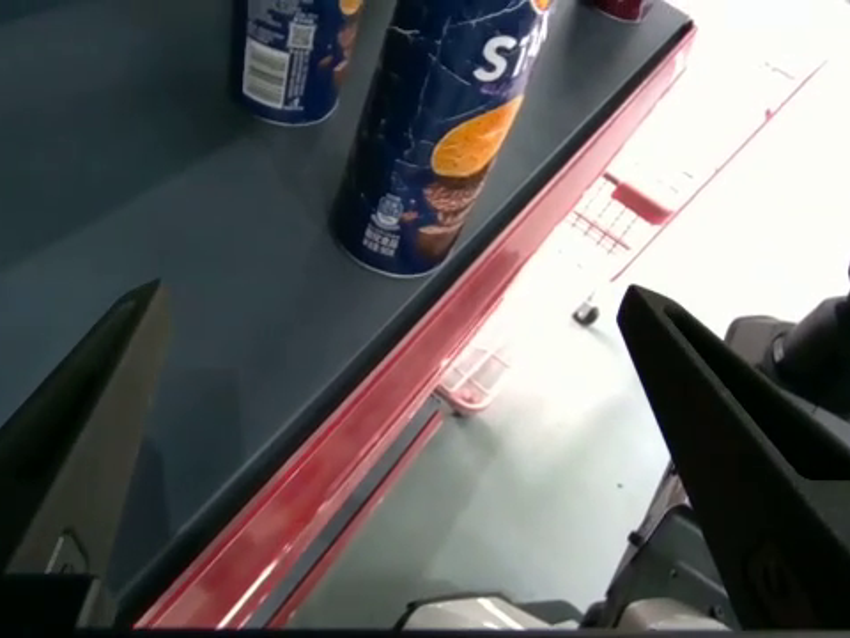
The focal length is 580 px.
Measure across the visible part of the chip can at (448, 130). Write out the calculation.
Real span ~ 5.6 cm
Edge pixels: (367, 104), (498, 147)
Span in pixels = sqrt((498 - 367)**2 + (147 - 104)**2) = 138 px
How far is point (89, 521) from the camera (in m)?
0.082
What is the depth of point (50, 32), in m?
0.332
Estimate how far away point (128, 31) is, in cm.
34.3
